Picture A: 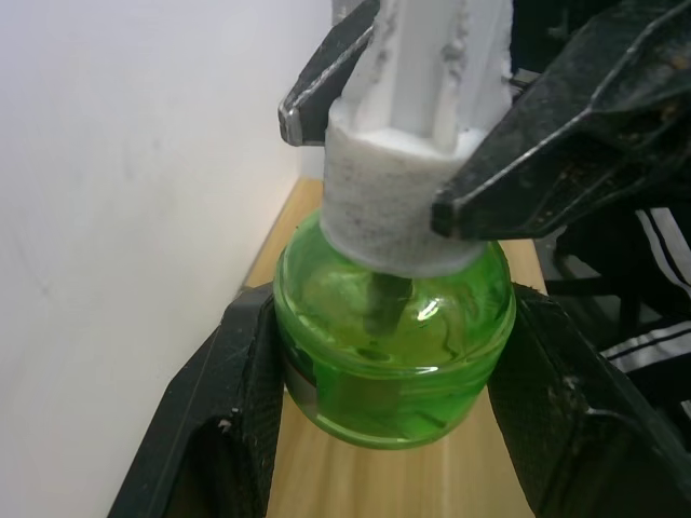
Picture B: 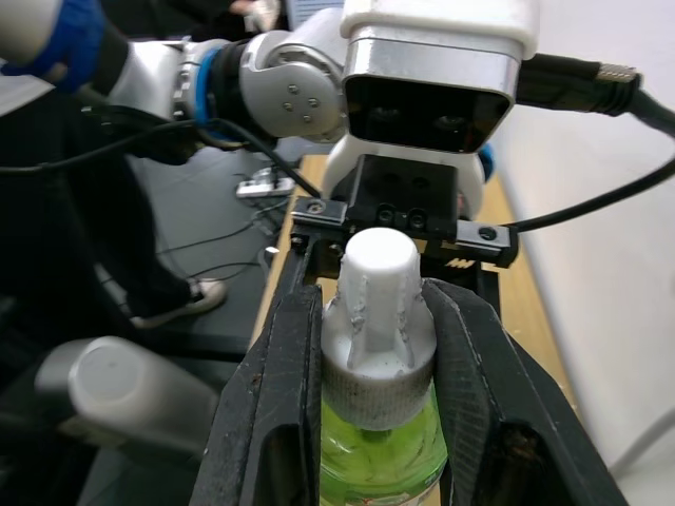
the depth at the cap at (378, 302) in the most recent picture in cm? Its depth is about 7.8 centimetres.
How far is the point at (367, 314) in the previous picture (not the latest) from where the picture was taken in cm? 6.4 centimetres.
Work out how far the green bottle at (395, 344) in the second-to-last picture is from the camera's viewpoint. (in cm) That's 6.4 centimetres.
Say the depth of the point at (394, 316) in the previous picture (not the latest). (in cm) Depth: 6.3 centimetres.
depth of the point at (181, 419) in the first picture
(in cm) The depth is 5.8 centimetres.
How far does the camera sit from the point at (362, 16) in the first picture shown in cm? 6.9 centimetres or so.
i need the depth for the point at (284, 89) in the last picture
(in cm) The depth is 22.9 centimetres.
